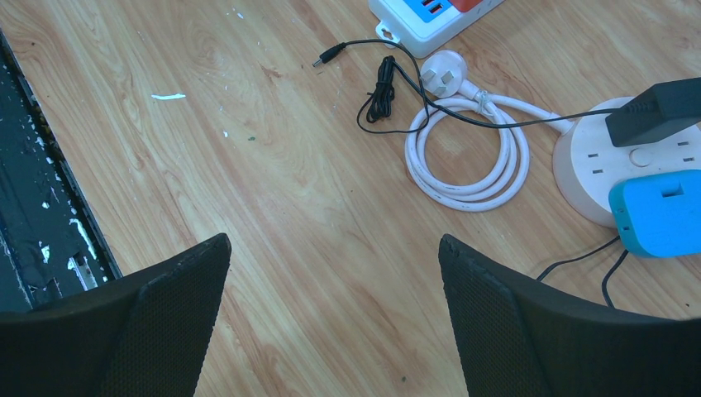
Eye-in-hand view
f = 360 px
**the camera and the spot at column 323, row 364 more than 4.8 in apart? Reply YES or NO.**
YES

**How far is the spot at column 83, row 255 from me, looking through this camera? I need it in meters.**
0.31 m

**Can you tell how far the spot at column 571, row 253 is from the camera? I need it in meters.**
0.28 m

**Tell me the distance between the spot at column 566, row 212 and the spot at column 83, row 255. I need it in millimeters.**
410 mm

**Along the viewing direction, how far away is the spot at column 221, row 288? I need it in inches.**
5 in

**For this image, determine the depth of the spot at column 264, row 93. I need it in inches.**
13 in

